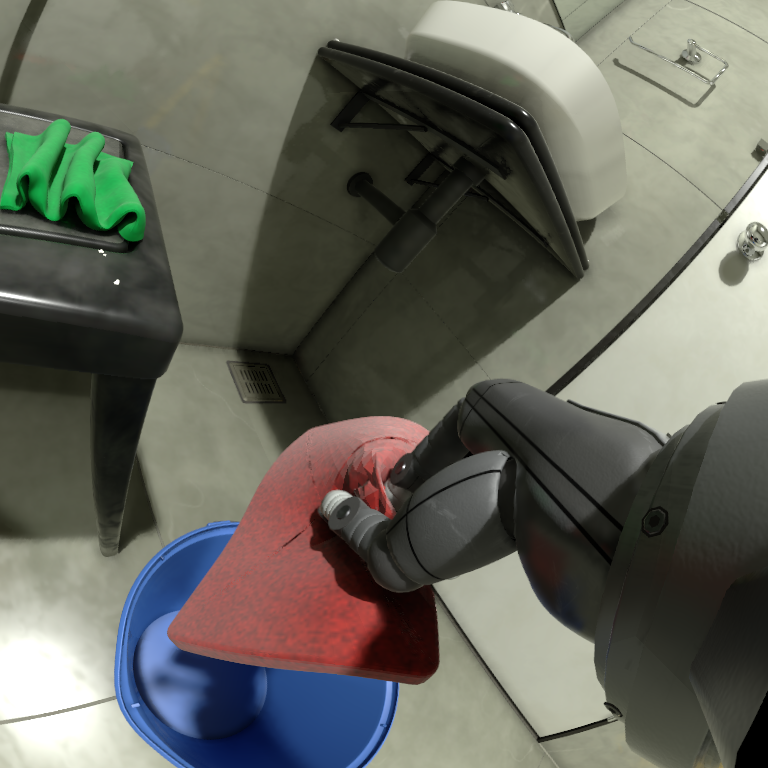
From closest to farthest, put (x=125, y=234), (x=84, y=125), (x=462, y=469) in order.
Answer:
(x=462, y=469) → (x=125, y=234) → (x=84, y=125)

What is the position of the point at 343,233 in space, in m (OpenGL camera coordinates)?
(-0.095, 0.351, -0.819)

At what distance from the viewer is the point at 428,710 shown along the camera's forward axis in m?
0.53

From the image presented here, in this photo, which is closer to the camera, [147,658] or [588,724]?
[147,658]

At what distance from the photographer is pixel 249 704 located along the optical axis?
1.220ft

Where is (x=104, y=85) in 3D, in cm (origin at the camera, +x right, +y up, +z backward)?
(-39.6, 42.3, -29.7)

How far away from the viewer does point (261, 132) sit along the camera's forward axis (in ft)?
1.69

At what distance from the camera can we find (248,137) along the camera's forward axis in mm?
511

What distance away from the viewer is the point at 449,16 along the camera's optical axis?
315 mm

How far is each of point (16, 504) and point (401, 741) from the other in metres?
0.74

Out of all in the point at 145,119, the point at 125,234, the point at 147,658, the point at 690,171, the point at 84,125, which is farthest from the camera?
the point at 690,171

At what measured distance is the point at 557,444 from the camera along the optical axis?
2.54 inches

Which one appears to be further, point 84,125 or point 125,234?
point 84,125

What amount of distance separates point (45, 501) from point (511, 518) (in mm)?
622

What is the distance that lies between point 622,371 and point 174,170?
85.6 centimetres

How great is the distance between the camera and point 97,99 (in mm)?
307

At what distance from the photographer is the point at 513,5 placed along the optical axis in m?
0.42

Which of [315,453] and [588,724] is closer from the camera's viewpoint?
[315,453]

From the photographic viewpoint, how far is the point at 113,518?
335 millimetres

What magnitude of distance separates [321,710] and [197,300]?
30.84 inches

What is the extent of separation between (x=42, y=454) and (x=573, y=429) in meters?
0.68

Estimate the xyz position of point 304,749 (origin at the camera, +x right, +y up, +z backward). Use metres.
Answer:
(-0.086, -0.394, -0.257)

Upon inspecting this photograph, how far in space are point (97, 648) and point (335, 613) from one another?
49.8cm
